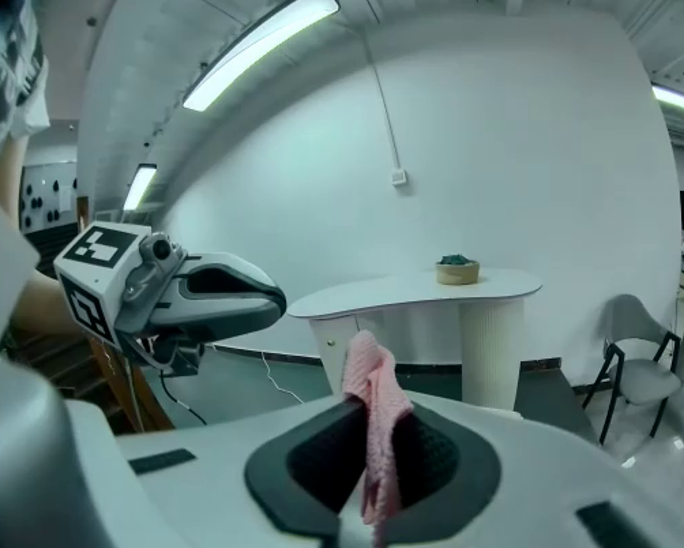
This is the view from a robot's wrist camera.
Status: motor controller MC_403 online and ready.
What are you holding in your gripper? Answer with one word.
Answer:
Cloth
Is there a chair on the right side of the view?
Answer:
Yes, there is.
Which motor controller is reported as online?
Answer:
MC_403
Which is closer to where the photo was taken from, the small bowl near (455, 270) or the spot near (368, 361)?
Answer:
The spot near (368, 361)
In this photo, does the surface at (348, 291) lie less than 200 cm from the point the shot was taken from? Answer yes or no.
Answer:
Yes
From this vantage point, how far off is the surface at (305, 336) (centimeters)?
Answer:
~180.3 cm
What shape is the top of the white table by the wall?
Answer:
The tabletop has a curved, rounded shape.
